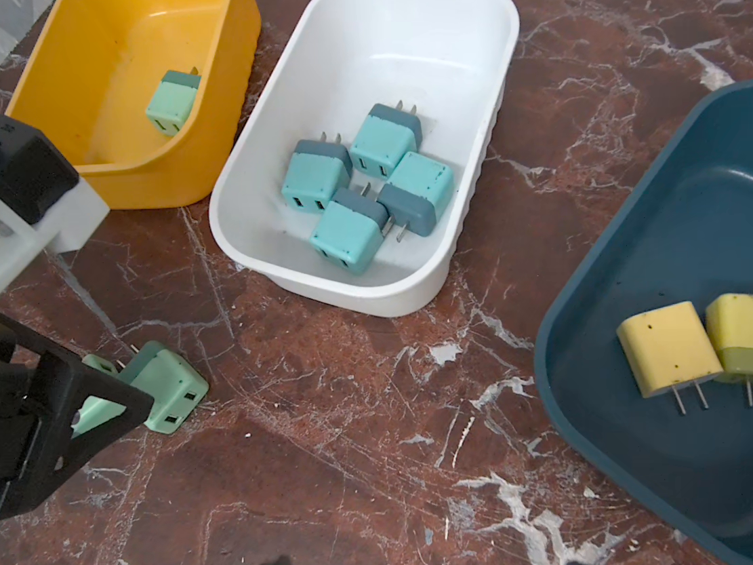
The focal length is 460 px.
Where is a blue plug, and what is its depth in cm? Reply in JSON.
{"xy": [390, 136], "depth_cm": 34.3}
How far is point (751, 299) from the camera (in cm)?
26.7
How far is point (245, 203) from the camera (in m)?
0.321
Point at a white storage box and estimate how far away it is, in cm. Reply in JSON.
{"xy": [407, 37], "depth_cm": 38.6}
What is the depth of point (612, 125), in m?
0.356
